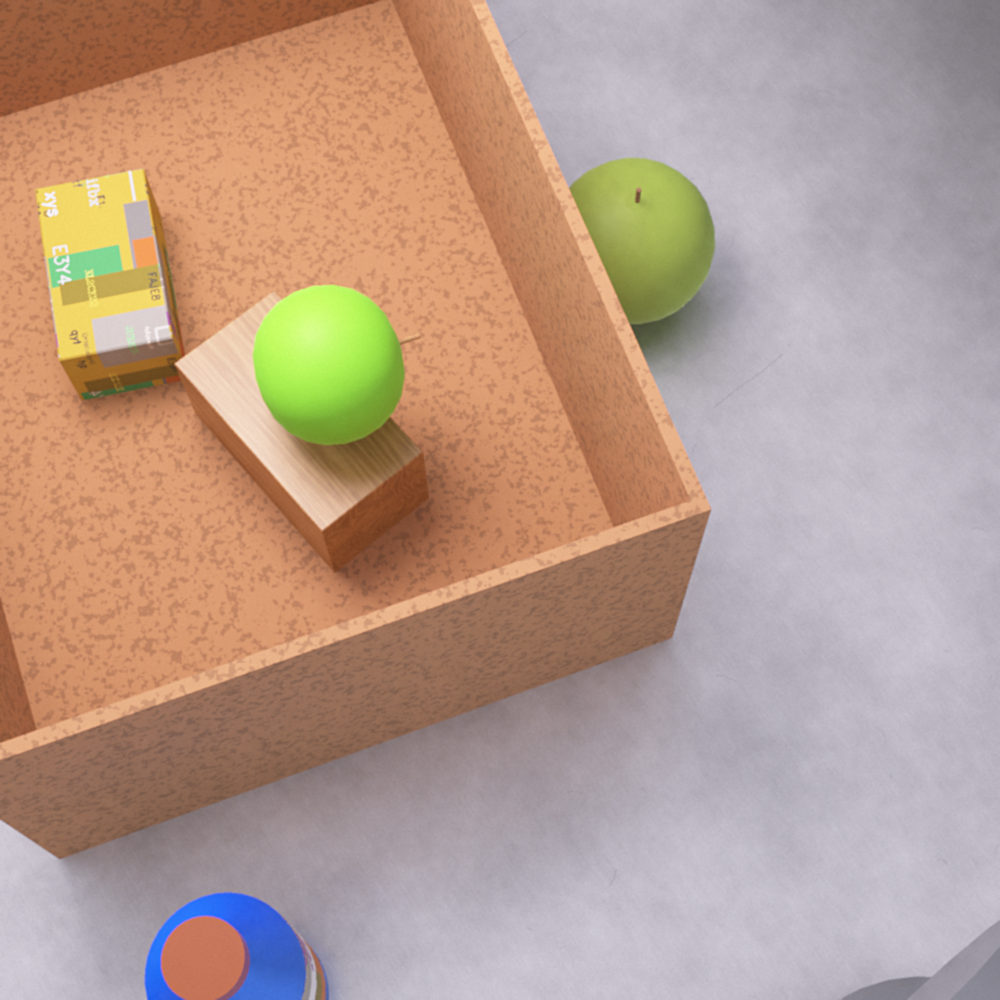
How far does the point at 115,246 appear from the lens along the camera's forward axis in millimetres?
825

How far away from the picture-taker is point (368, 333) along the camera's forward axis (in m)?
0.723

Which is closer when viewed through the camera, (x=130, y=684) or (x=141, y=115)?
(x=130, y=684)

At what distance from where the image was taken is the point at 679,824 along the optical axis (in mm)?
770

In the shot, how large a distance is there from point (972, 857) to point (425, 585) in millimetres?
281

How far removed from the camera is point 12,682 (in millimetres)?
767

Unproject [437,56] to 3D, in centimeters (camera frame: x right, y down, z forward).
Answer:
(-3.2, -22.4, 85.4)

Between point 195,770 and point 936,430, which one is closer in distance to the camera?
point 195,770

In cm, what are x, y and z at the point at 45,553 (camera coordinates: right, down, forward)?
(-22.0, 2.6, 81.7)

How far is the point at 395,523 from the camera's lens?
81.9cm

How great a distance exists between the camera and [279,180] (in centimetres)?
89.2

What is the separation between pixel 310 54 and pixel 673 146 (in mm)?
204

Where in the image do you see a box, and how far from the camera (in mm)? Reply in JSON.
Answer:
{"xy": [110, 284], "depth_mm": 817}

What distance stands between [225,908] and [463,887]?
0.488 feet

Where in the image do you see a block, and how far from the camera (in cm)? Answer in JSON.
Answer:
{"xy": [294, 469], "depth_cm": 76.9}

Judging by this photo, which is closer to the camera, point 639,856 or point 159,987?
point 159,987

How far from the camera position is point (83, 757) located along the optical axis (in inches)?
25.32

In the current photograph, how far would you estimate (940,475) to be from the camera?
832 millimetres

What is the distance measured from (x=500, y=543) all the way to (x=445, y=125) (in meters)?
0.238
